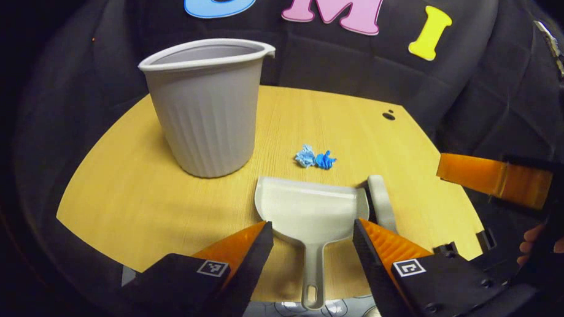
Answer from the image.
Give the depth of the surface at (383, 282) relative to the camera. Answer in a sentence.
The camera is separated from the surface at (383, 282) by 6.7 centimeters.

Give an estimate of the distance between the surface at (387, 236) and the surface at (250, 275). Answer in a sentence.
From the surface at (387, 236) to the surface at (250, 275) it is 8.9 centimeters.

Please identify which of the surface at (145, 198) and the surface at (387, 236) is nearest the camera. Answer in a sentence.
In the depth comparison of the surface at (145, 198) and the surface at (387, 236), the closer one is the surface at (387, 236).

So how far away from us is the surface at (385, 265) in this picture? Answer in a sentence.
The camera depth at the surface at (385, 265) is 7.4 centimeters.

Depth to the surface at (394, 269), please. Answer in a sentence.
Along the camera's viewing axis, the surface at (394, 269) is 6.5 centimeters out.

please estimate depth for the surface at (250, 275)
Answer in a sentence.
The range from the camera to the surface at (250, 275) is 9.5 centimeters.

